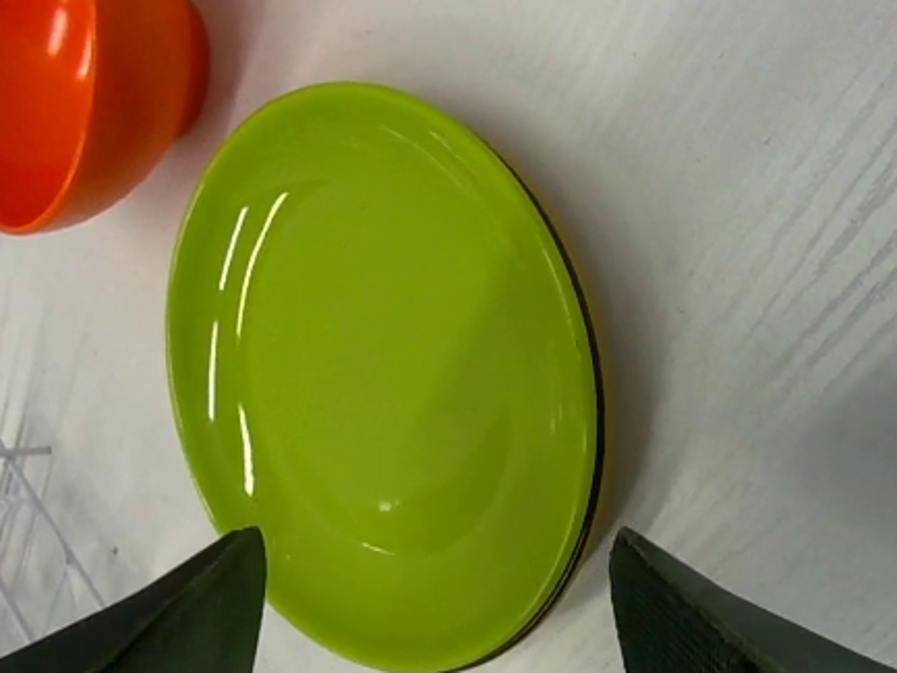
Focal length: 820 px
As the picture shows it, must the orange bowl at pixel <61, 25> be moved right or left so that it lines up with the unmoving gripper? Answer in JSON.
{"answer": "right"}

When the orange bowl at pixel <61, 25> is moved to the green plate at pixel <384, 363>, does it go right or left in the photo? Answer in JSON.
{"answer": "right"}

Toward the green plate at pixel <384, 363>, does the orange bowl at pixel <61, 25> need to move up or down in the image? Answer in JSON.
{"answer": "down"}

